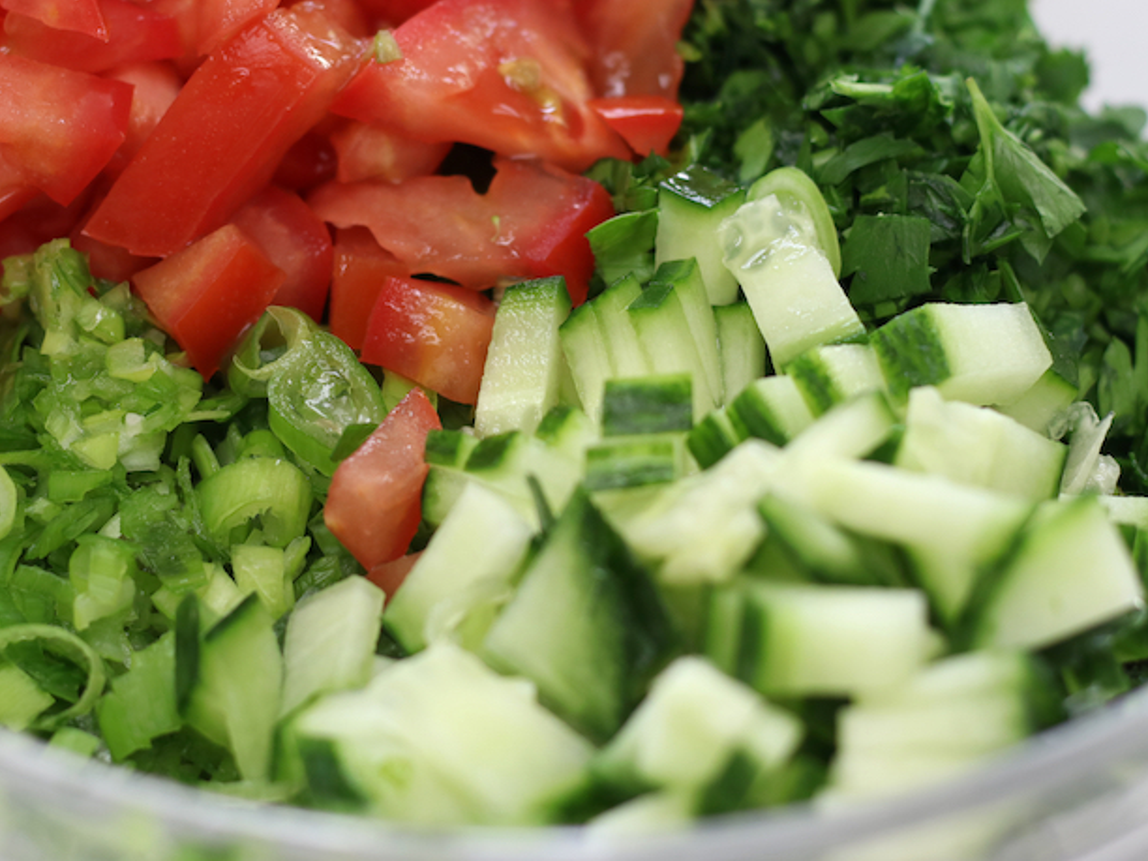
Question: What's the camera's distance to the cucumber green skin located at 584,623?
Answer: I'd estimate 11.5 cm.

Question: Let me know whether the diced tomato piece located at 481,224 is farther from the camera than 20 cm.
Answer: nope

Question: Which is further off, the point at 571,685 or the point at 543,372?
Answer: It's the point at 543,372.

